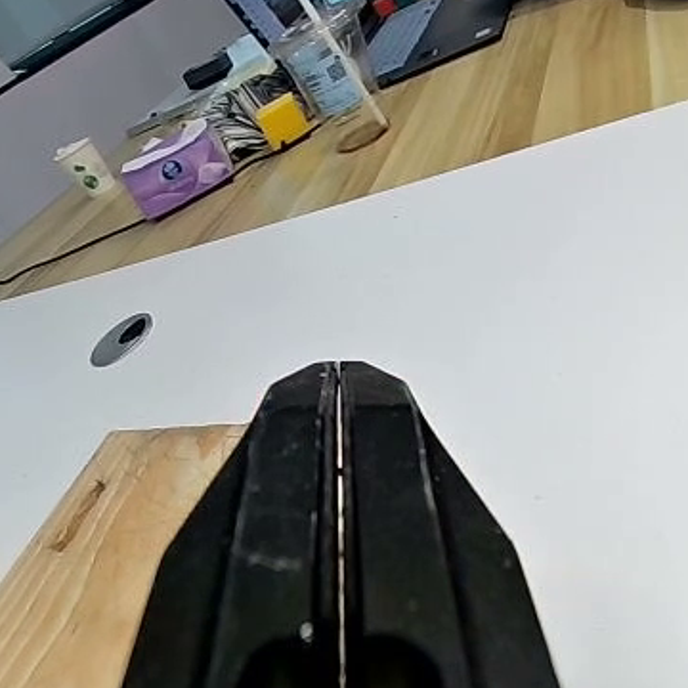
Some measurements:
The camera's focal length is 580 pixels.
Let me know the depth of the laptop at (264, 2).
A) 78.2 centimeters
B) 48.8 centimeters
A
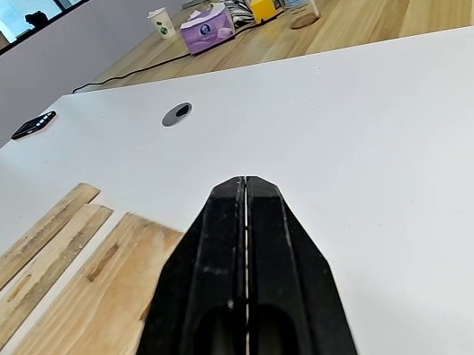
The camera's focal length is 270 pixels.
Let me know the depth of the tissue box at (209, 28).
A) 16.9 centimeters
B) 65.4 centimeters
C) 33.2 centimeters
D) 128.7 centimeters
B
